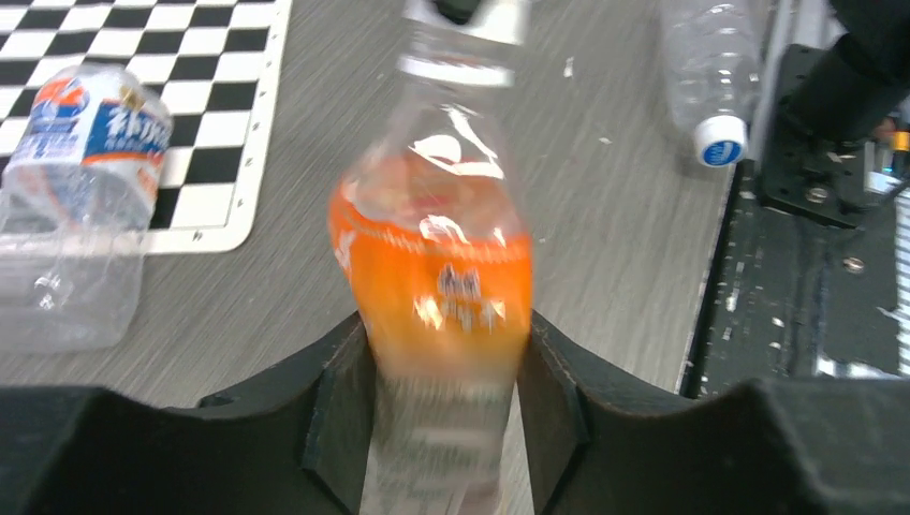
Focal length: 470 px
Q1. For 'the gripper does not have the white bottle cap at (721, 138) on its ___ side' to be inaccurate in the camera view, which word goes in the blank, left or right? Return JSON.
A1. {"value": "right"}

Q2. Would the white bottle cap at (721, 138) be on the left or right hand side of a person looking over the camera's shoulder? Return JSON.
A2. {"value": "right"}

